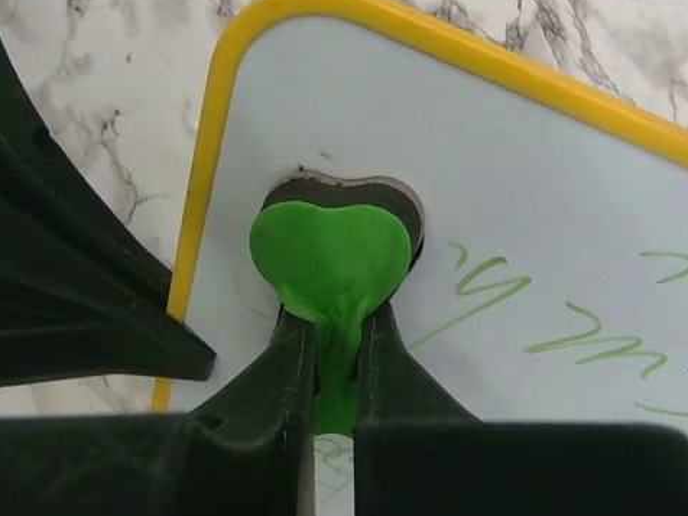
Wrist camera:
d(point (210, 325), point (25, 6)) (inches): 10.5
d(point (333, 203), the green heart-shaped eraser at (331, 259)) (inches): 0.5
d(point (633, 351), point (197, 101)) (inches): 10.6
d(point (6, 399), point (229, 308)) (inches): 8.2
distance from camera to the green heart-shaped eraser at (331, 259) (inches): 4.7
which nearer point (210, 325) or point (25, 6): point (210, 325)
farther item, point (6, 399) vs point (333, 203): point (6, 399)
